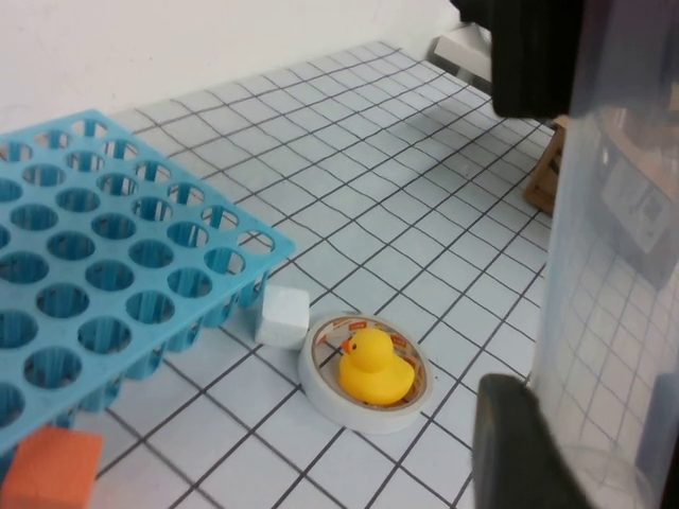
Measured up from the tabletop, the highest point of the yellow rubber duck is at 1.6 in.
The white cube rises 1.1 in from the tabletop.
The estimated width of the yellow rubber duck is 1.6 in.
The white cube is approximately 1.4 in in width.
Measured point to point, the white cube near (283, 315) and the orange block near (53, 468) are 6.9 in apart.
